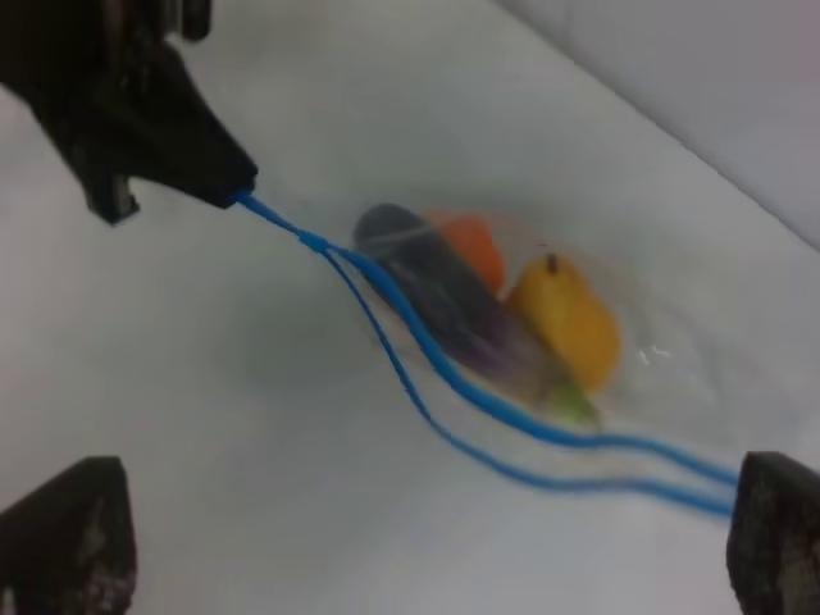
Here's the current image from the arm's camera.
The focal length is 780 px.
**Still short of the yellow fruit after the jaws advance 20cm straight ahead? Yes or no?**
yes

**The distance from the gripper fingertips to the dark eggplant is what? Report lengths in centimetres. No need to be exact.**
33

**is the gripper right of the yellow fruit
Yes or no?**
no

